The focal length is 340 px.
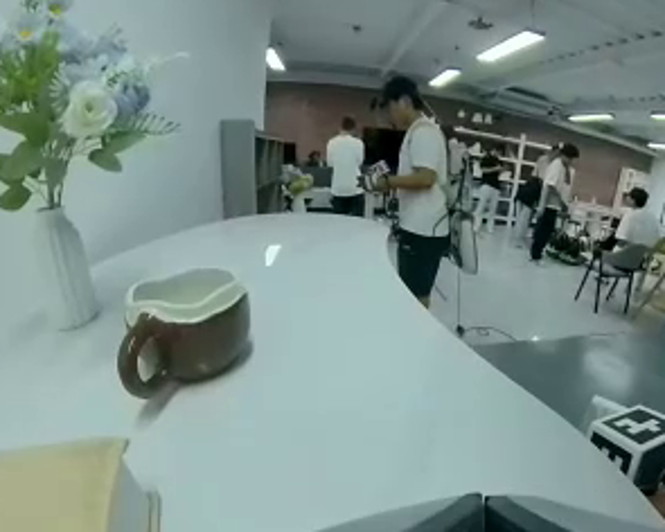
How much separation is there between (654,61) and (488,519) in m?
4.523

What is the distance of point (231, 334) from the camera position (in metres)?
0.283

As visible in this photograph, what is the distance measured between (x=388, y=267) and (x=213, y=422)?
1.214 ft

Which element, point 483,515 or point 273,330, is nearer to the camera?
point 483,515

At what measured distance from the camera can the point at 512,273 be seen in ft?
10.816

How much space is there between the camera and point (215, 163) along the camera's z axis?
1390mm

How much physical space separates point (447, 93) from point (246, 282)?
5638mm

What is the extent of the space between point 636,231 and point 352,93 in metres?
4.585

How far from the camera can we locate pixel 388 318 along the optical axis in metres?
0.375

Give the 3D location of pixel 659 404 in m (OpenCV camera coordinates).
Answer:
(1.529, 0.644, 1.029)

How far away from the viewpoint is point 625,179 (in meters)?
3.767

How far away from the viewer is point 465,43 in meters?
3.691

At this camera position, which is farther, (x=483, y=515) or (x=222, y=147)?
(x=222, y=147)

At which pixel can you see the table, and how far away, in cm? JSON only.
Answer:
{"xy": [359, 418], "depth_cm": 22.8}

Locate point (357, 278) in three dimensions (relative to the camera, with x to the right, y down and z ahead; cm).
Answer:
(3.4, 1.7, 50.0)

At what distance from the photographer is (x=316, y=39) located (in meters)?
4.392

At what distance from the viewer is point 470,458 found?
0.178 meters

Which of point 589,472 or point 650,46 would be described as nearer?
point 589,472
